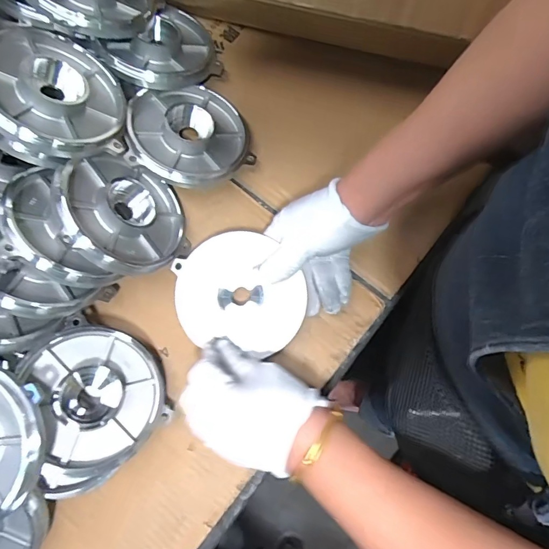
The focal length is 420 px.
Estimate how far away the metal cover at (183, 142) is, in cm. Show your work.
Opposite edges: (125, 137), (250, 137)
Real size: about 11.7 cm
Size in the image = 250 - 125 = 125 px
Depth = focal length * real size / size in the image = 420 * 11.7 / 125 = 39.3 cm
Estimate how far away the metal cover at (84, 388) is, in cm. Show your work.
Opposite edges: (50, 412), (162, 366)
Real size: about 9.7 cm
Size in the image = sqrt((162 - 50)^2 + (412 - 366)^2) = 121 px
Depth = focal length * real size / size in the image = 420 * 9.7 / 121 = 33.7 cm
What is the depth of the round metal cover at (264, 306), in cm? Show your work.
Opposite edges: (173, 294), (307, 294)
Real size: about 11.7 cm
Size in the image = 307 - 173 = 134 px
Depth = focal length * real size / size in the image = 420 * 11.7 / 134 = 36.7 cm
